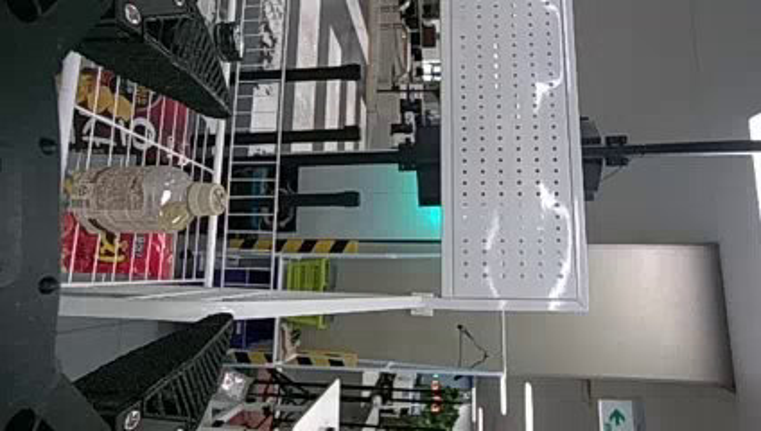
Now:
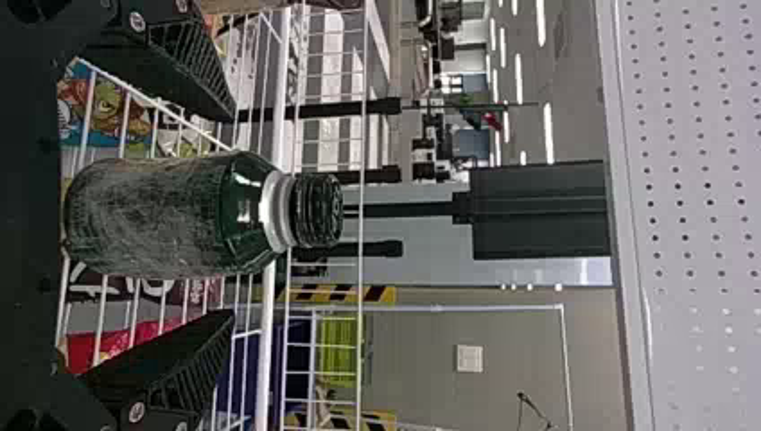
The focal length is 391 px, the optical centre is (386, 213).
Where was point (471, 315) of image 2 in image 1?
[424, 266]
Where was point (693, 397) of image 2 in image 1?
[476, 199]
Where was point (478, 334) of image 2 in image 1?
[428, 281]
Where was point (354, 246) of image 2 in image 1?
[317, 197]
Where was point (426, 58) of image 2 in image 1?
[405, 43]
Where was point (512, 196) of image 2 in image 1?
hidden
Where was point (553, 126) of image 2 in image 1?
hidden
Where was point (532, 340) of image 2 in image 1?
hidden
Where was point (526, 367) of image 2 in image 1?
[471, 311]
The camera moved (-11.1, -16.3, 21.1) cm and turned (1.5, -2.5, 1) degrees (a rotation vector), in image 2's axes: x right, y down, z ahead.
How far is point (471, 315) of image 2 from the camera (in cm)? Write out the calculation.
Same point in image 1: (424, 266)
Lens distortion: small
Corrected for the turn = (424, 266) rotated by (-1.5, 2.5, -1) degrees = (443, 276)
Shift in y = 276 − 315 = -39 px
Pixels from centre = 276 − 213 = 63 px
Depth = (focal length × move down − pixels from centre × move ahead) / shift = (391 × (-16.3) − 63 × 21.1) / (-39) = (-6373.3 − 1329.3) / (-39) = -7702.6 / (-39) = 197.5 cm
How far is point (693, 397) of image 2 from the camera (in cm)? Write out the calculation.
Same point in image 1: (476, 199)
Lens distortion: small
Corrected for the turn = (476, 199) rotated by (-1.5, 2.5, -1) degrees = (494, 207)
Shift in x = 494 − 693 = -199 px
Pixels from centre = 494 − 386 = 108 px
Depth = (focal length × move right − pixels from centre × move ahead) / shift = (391 × (-11.1) − 108 × 21.1) / (-199) = (-4340.1 − 2278.8) / (-199) = -6618.9 / (-199) = 33.3 cm
